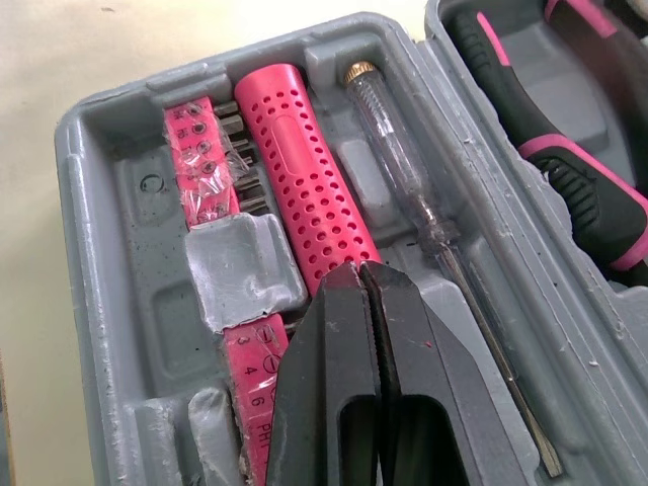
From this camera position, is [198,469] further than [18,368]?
No

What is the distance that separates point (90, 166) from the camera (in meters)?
0.122

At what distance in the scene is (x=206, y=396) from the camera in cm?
10.0

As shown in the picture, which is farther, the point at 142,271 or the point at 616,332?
the point at 142,271

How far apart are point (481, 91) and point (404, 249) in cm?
5.4

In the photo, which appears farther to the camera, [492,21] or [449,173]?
[492,21]

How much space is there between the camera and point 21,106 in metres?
0.152

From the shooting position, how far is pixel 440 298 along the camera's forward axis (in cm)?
10.4

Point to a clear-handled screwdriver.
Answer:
[435, 232]

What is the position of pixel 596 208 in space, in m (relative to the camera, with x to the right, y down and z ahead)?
(0.073, -0.010, 0.105)

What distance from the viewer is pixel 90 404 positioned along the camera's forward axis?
96mm

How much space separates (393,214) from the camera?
0.117 m

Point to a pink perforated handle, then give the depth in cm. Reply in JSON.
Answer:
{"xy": [303, 172], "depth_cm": 11.2}

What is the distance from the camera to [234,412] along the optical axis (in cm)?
9.9

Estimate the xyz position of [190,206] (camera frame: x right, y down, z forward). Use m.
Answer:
(-0.038, -0.011, 0.113)

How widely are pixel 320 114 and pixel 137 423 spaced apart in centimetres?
10.3

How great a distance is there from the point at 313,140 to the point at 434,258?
4.9cm

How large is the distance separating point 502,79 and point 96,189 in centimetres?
12.9

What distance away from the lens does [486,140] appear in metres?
0.112
